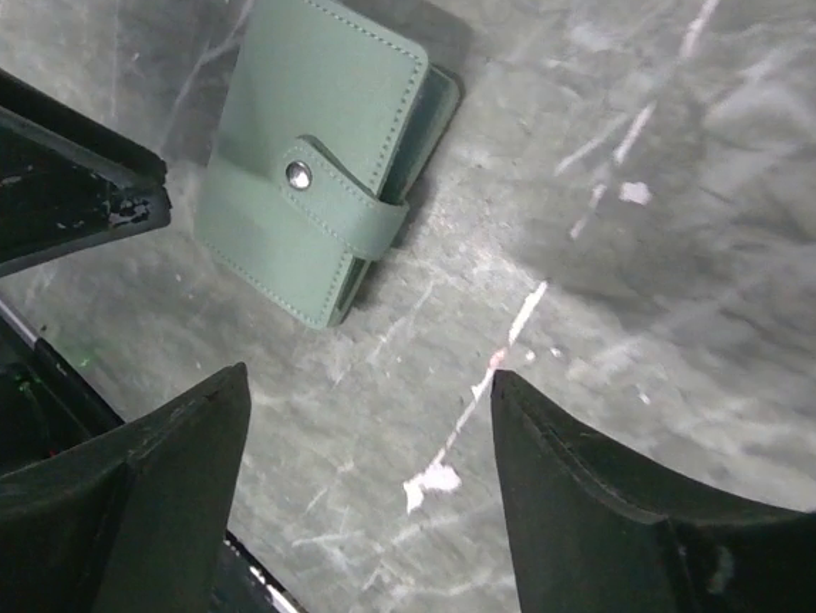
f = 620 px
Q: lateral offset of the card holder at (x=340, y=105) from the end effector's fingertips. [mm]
Left: 10 mm.
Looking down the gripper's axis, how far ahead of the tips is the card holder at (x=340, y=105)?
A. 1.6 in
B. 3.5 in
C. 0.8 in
B.
